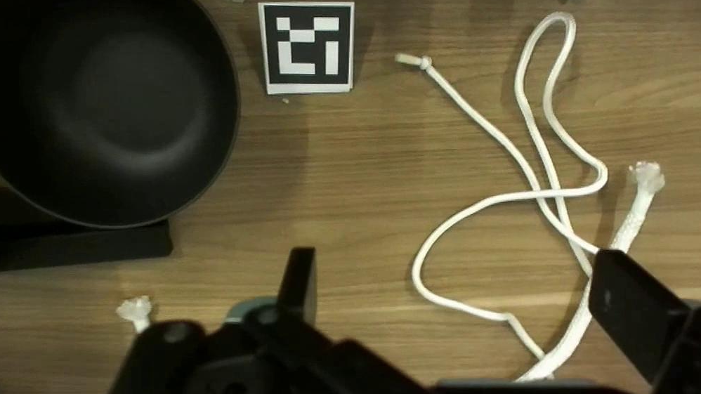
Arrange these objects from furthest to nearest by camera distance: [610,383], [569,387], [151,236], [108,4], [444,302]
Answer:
[610,383]
[444,302]
[151,236]
[108,4]
[569,387]

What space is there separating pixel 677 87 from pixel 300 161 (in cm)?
31.7

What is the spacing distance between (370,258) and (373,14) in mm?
199

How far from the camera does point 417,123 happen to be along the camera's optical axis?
41.5cm

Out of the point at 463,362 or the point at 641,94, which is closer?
the point at 641,94

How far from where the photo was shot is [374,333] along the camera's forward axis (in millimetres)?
462

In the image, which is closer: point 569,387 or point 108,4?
point 569,387

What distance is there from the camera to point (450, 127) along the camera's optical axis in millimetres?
418

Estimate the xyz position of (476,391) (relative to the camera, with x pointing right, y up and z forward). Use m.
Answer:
(0.023, -0.036, 0.095)

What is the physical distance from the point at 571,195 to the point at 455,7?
0.600ft

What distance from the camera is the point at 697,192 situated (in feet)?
1.472

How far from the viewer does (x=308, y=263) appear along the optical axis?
14.4 centimetres

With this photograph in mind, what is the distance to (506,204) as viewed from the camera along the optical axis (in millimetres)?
439

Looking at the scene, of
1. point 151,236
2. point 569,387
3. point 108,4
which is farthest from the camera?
point 151,236

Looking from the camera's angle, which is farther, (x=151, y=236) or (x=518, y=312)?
(x=518, y=312)

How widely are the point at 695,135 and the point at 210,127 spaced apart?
40.1 cm

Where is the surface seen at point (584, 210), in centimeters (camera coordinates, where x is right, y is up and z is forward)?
(20.4, -1.2, 44.6)

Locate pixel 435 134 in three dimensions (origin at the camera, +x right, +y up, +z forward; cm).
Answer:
(6.9, 5.1, 41.9)

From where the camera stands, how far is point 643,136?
0.431 meters

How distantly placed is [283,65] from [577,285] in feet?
1.060

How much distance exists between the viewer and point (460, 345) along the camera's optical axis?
1.552ft

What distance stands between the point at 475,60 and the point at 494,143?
7.0 cm

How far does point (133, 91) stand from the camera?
39.2cm
